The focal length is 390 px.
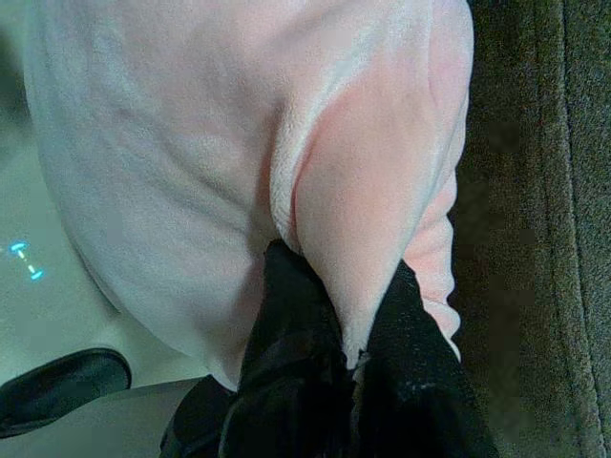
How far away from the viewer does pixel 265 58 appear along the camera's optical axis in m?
0.074

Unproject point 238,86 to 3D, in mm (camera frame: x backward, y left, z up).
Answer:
(-77, 14, 28)

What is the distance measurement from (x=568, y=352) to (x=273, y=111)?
22.2cm

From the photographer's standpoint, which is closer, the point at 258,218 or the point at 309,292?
the point at 309,292

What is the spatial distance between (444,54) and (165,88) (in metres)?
0.063

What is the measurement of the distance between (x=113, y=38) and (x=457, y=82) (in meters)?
0.079

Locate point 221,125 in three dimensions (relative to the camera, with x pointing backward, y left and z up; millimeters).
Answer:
(-83, 18, 22)

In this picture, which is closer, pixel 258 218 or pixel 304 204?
pixel 304 204

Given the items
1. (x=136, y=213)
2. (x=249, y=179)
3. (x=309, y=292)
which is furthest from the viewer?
(x=136, y=213)

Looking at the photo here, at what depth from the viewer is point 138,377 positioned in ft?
1.741

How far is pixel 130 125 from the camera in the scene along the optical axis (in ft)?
0.322

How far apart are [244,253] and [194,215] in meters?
0.018

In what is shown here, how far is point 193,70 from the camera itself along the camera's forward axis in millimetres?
81

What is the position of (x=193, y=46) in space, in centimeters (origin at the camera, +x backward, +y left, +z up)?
(-7.9, 2.3, 3.6)

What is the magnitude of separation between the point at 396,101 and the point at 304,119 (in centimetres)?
1.9

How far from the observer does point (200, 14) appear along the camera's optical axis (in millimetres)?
76

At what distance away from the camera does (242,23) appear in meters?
0.073

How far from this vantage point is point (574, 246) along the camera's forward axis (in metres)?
0.197

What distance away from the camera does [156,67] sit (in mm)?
85

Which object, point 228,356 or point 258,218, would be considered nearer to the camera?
point 258,218

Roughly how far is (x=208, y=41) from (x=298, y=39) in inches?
0.72

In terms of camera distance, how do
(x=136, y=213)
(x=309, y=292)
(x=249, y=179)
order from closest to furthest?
1. (x=309, y=292)
2. (x=249, y=179)
3. (x=136, y=213)

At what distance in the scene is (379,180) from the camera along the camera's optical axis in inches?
2.65
